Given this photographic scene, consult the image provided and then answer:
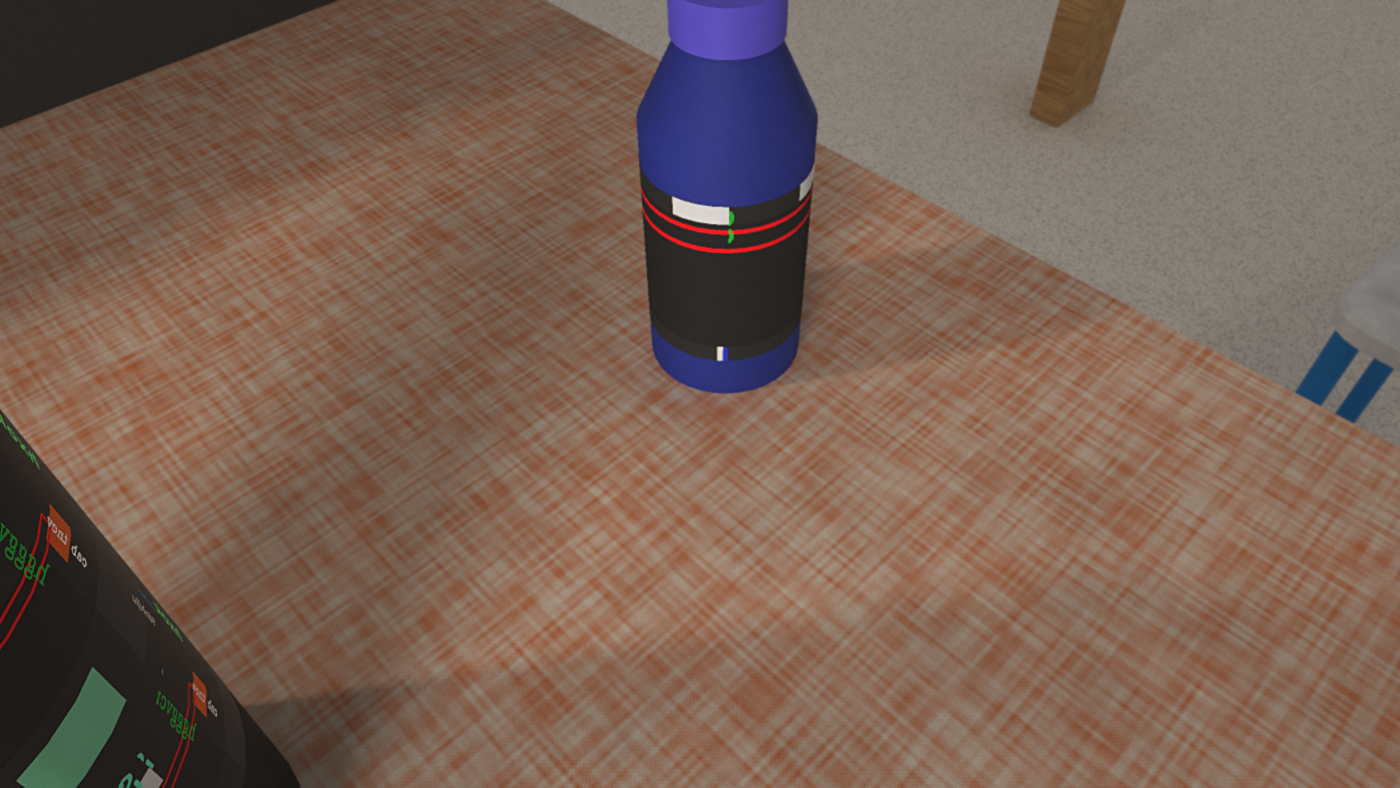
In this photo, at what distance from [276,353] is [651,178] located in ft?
0.489

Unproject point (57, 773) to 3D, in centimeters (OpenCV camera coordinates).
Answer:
(-9.1, 5.4, 13.8)

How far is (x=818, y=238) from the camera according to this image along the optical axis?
36.3 cm

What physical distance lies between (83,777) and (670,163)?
18.0 centimetres

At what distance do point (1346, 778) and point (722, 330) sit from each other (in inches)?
7.49

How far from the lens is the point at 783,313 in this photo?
0.966 ft

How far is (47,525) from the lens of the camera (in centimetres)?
13.7

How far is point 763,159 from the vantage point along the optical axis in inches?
9.80

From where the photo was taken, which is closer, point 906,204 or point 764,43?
point 764,43

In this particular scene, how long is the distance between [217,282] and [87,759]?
242 millimetres

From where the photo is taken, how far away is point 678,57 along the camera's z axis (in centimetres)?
24.4

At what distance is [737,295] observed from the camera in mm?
280

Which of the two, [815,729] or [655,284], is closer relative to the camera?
[815,729]

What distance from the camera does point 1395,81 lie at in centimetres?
208.6

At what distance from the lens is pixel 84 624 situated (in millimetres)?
142

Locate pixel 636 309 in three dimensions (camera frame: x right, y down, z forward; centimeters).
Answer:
(-2.2, -2.9, 33.8)

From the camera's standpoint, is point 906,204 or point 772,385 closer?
point 772,385

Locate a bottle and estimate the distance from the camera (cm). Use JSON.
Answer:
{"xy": [726, 194], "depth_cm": 25.4}
